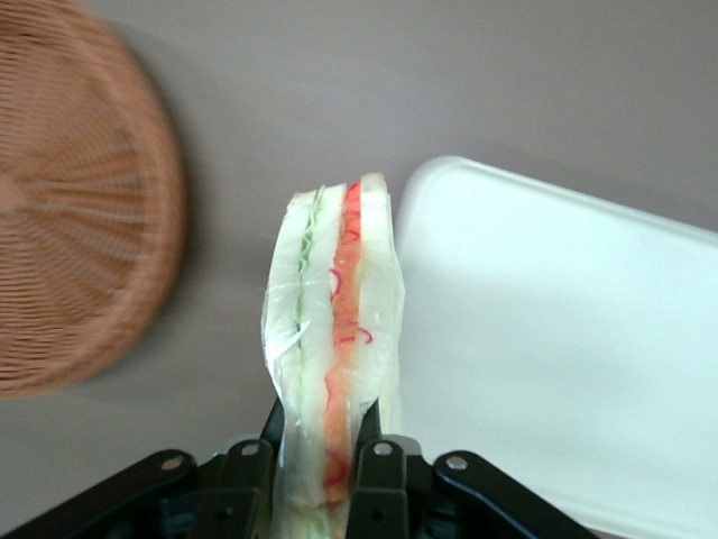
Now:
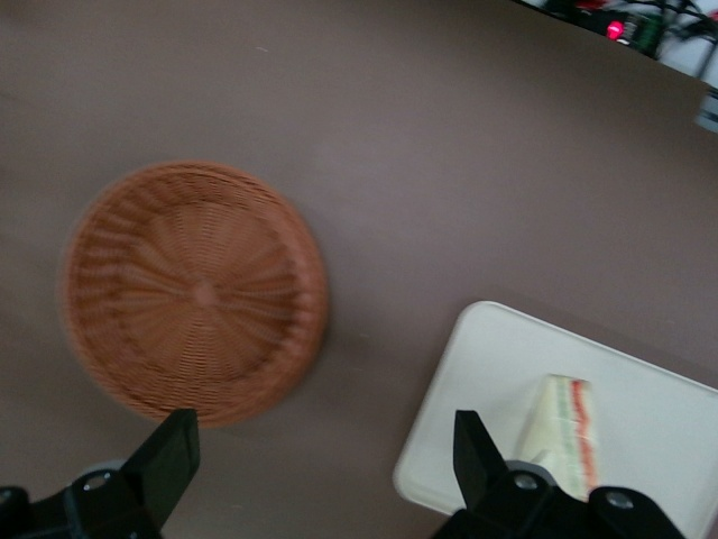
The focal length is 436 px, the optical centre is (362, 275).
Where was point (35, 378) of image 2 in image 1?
out of view
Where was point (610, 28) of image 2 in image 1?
out of view
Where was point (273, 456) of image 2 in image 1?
[163, 422]
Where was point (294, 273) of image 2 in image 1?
[135, 147]
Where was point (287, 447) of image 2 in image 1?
[181, 408]
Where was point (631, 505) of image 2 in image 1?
on the gripper
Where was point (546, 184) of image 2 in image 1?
out of view
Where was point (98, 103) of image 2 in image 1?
out of view
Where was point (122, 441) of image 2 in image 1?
out of view
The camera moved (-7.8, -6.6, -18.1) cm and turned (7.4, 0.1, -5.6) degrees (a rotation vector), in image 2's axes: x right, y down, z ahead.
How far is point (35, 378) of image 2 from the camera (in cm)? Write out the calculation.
Same point in image 1: out of view, so can't triangulate
Depth by eye ≈ 54.1 cm
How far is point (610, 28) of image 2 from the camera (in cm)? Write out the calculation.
Same point in image 1: out of view, so can't triangulate
Depth by eye ≈ 49.0 cm
